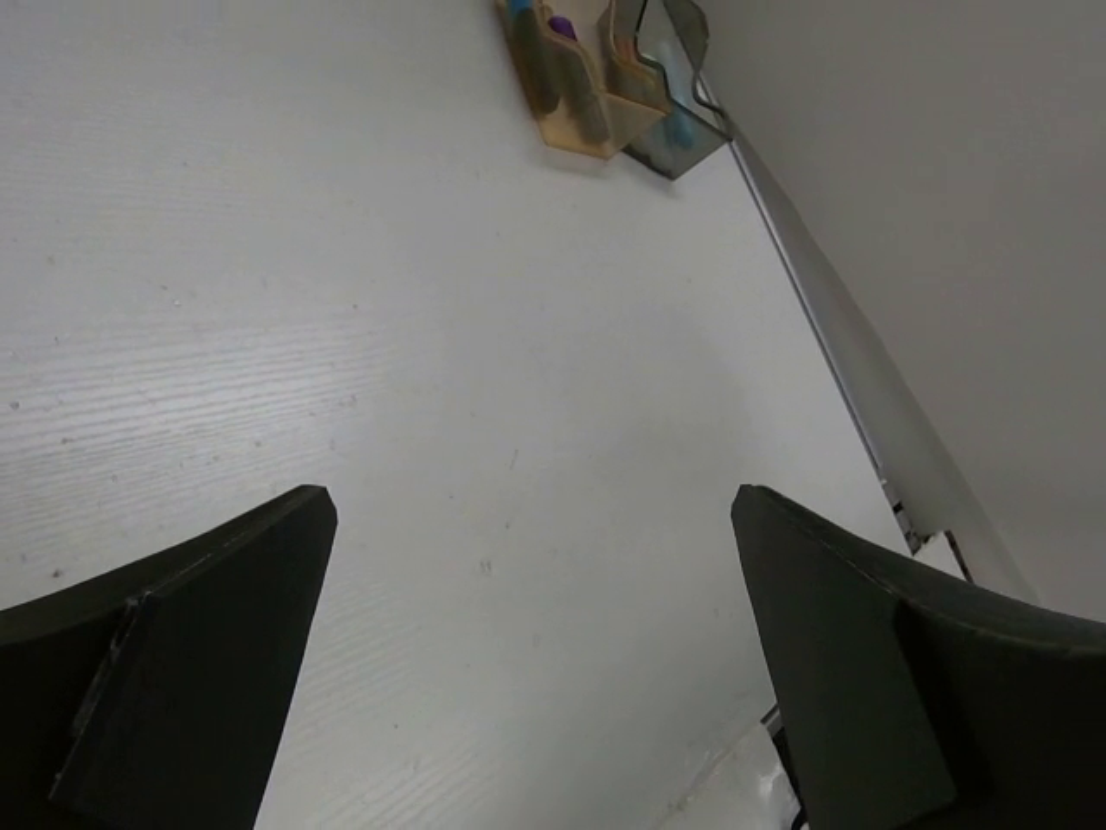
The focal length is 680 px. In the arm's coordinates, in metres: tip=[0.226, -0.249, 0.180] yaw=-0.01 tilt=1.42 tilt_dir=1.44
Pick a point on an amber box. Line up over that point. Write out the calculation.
Amber box: at (571, 104)
Where the gripper would land: (278, 626)
Gap right in the image ≈ 0.129 m
Gap up in the image ≈ 0.390 m
Image right, in the arm's axes = (cos(yaw), sin(yaw)) = (cos(-0.01), sin(-0.01)) = (1.000, -0.010)
Image up, in the arm's axes = (-sin(yaw), cos(yaw)) = (0.010, 1.000)
Move = gap right · image right + gap up · image up = 0.129 · (1.000, -0.010) + 0.390 · (0.010, 1.000) = (0.133, 0.389) m
Target = tip + move = (0.226, -0.249) + (0.133, 0.389) = (0.359, 0.140) m
Length of the move = √(0.133² + 0.389²) = 0.411 m
Lined up before moving (within 0.02 m)? 0.411 ≥ 0.02, so no
